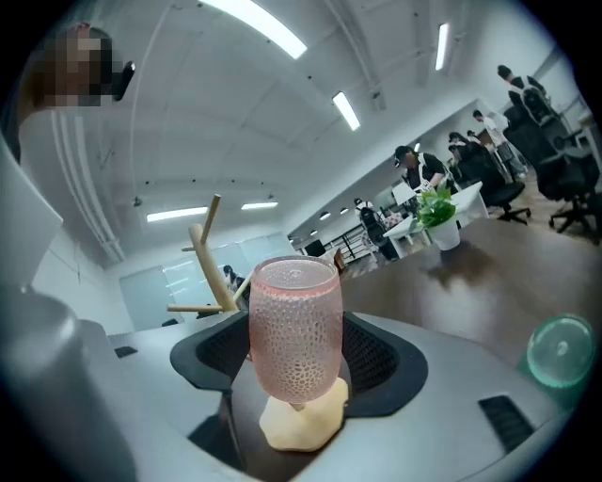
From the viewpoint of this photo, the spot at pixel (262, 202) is 3.80 m away.
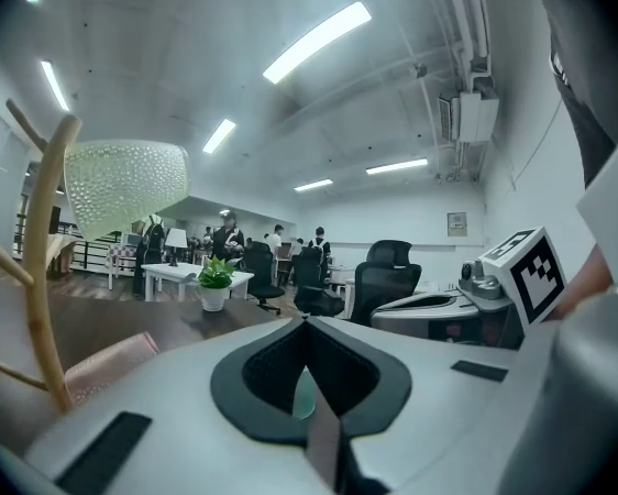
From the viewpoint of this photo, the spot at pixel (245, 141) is 3.42 m away.
